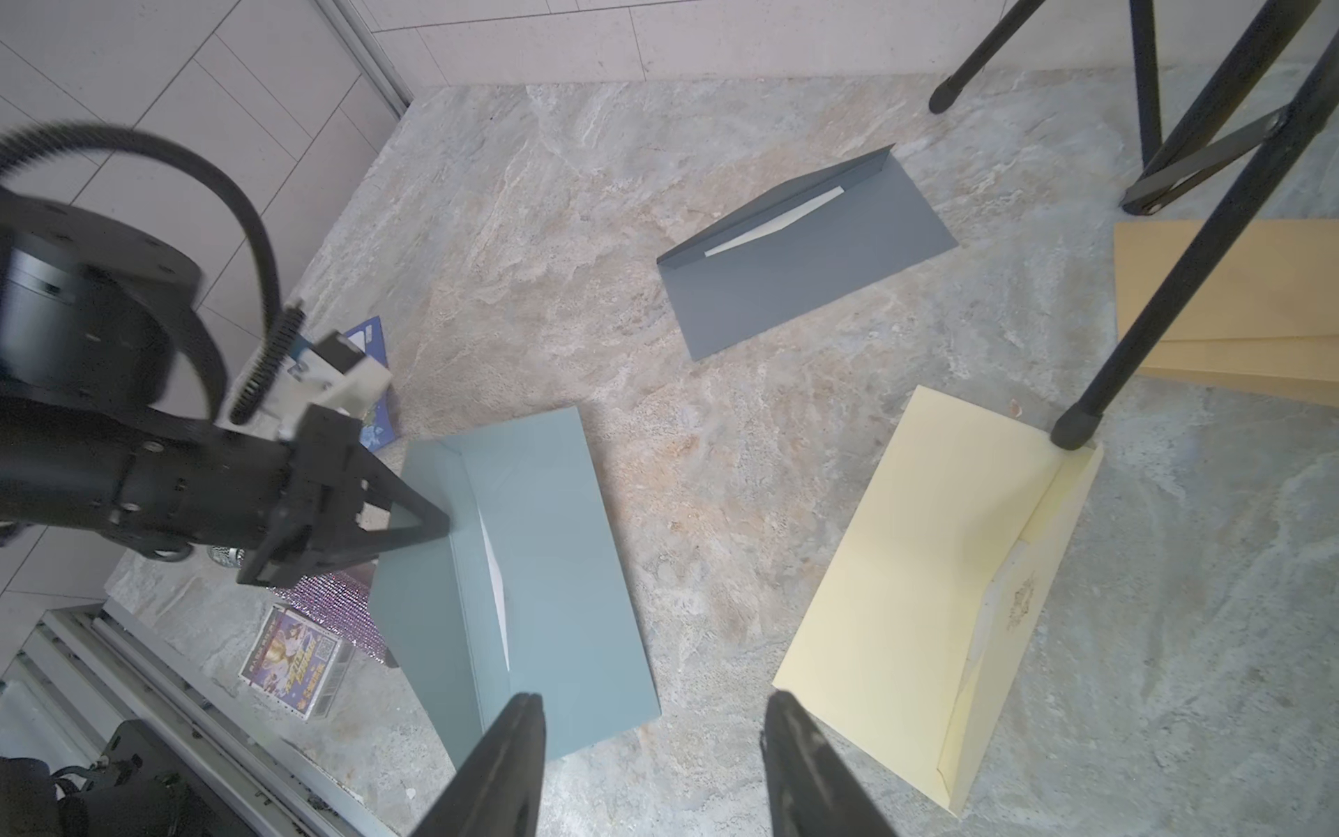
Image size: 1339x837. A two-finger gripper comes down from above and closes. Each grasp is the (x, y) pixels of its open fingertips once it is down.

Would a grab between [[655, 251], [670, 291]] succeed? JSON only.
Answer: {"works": false, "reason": "off_balance"}

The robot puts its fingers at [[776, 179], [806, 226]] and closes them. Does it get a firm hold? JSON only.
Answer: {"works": true}

